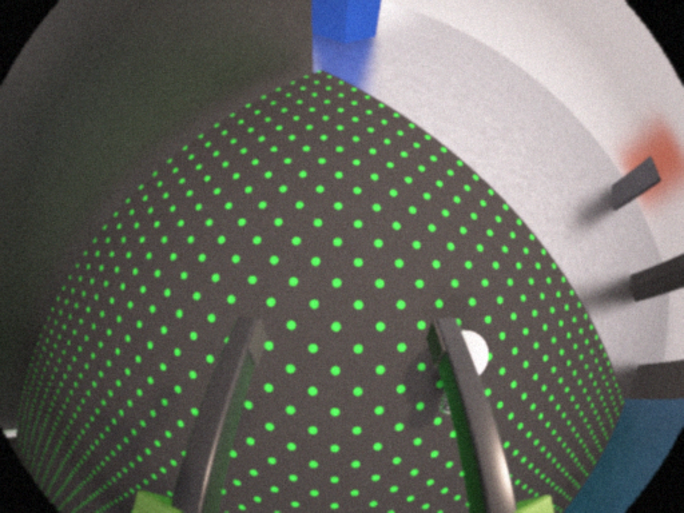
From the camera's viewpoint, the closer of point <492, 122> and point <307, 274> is point <307, 274>.
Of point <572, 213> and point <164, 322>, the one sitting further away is point <572, 213>.
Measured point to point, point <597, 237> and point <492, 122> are 140.4 centimeters apart.
